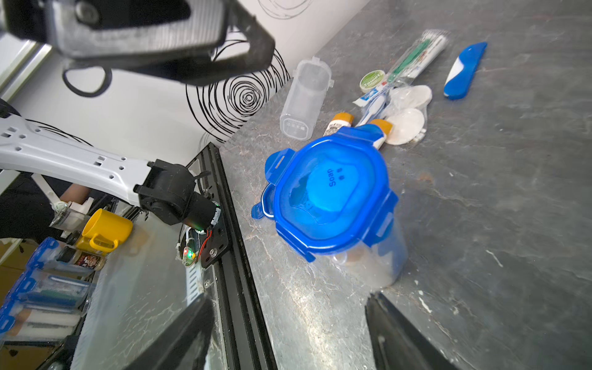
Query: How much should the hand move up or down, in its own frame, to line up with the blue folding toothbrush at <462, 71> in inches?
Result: 3.6 inches up
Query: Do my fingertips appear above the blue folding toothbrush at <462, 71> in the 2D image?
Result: no
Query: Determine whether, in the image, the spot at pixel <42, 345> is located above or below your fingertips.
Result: below
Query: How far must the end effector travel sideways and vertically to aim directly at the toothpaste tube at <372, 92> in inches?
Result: 5.3 inches to the right; 2.4 inches up
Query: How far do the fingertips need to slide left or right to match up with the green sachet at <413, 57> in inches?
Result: 7.8 inches to the right
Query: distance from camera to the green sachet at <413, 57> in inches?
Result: 13.2 inches
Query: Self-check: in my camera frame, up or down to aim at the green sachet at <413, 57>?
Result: up
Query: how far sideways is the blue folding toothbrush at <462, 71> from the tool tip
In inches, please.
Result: 9.6 inches to the right
